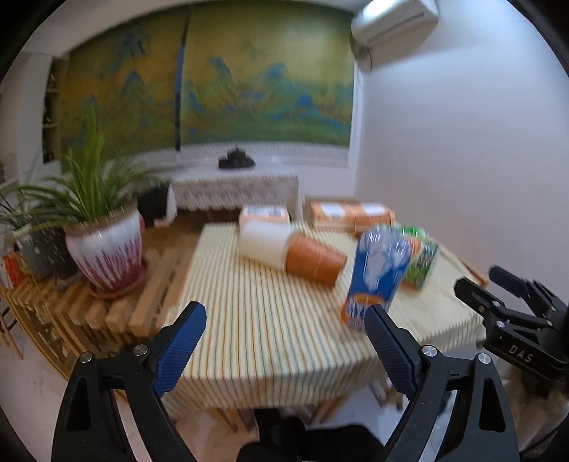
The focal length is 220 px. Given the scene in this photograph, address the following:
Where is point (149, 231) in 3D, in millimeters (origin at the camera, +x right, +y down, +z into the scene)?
(-867, -65, 1210)

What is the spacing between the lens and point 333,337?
0.254 metres

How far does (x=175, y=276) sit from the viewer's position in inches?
15.36

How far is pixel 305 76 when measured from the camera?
1452 mm

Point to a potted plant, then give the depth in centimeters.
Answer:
(107, 256), 25.6 centimeters

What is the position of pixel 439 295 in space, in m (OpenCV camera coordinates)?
(0.283, 0.099, 0.319)

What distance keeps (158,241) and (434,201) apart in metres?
1.578

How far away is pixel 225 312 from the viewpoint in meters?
0.284

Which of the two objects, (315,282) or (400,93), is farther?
(400,93)

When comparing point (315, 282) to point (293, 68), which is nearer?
point (315, 282)

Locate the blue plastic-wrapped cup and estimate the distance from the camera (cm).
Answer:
(377, 274), 22.0 cm

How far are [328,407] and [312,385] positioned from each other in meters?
0.527

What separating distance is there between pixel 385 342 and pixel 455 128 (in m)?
1.215

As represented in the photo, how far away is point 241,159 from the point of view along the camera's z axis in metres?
1.309

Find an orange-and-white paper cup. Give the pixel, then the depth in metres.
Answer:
(288,249), 0.338 metres

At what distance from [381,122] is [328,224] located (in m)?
1.392

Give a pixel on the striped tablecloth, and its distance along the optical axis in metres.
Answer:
(256, 320), 0.276 metres

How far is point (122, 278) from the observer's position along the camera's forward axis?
300 mm

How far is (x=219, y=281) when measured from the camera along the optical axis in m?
0.344

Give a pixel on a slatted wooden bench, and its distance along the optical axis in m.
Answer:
[107,313], 0.269 m

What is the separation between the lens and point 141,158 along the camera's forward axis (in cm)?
151.1

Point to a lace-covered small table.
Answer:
[234,192]

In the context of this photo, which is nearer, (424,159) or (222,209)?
(424,159)
